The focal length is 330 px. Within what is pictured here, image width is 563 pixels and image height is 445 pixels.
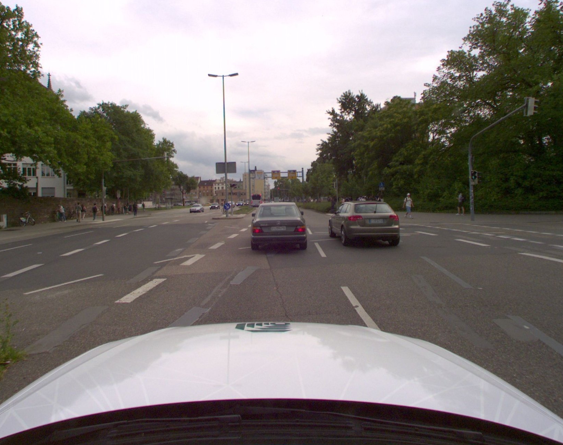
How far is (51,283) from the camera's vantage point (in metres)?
6.41

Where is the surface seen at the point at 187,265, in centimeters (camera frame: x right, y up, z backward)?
(-225, -98, -783)

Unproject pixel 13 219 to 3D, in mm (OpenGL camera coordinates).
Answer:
(-20319, 213, -23883)

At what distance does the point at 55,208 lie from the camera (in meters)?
29.8

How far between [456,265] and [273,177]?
5967 centimetres

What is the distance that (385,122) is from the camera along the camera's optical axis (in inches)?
1433

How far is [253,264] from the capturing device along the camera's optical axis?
786 cm

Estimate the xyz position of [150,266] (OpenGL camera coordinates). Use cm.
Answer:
(-310, -101, -771)

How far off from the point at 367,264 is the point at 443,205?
23.6 m

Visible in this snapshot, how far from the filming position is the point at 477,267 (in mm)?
7717

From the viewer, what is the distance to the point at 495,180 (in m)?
26.5

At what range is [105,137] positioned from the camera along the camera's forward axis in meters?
26.2

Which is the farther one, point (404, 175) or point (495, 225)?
point (404, 175)

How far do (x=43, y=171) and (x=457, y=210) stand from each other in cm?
5630

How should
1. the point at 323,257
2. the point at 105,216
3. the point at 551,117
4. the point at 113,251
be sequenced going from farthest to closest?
the point at 105,216 → the point at 551,117 → the point at 113,251 → the point at 323,257

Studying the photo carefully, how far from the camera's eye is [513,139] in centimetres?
2739

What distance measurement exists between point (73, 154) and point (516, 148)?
3492 cm

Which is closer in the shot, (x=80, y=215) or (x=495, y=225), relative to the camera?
(x=495, y=225)

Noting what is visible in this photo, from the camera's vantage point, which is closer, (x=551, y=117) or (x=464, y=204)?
(x=551, y=117)

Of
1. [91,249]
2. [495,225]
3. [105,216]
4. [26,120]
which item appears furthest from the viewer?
[105,216]

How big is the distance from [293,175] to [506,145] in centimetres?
4159

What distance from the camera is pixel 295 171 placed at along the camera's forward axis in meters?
66.8

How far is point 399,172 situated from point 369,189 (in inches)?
404
